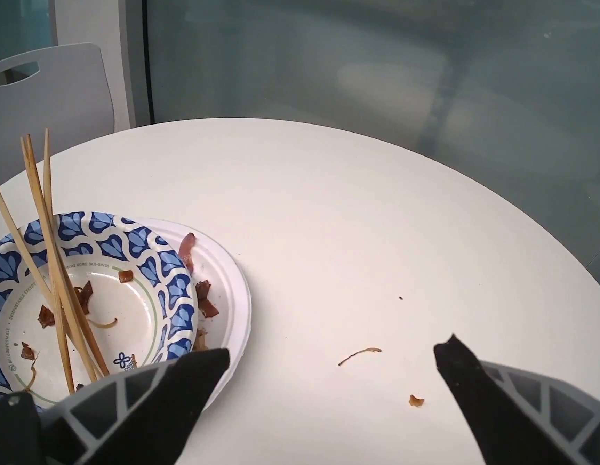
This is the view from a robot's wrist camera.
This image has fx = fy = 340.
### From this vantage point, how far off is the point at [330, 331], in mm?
322 millimeters or so.

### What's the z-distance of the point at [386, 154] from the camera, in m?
0.651 meters from the camera.

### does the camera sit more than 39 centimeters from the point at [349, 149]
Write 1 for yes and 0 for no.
1

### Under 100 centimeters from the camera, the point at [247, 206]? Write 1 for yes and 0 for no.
1

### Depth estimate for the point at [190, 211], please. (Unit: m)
Depth: 0.438 meters.

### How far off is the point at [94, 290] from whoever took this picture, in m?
It's roughly 0.288 meters from the lens.

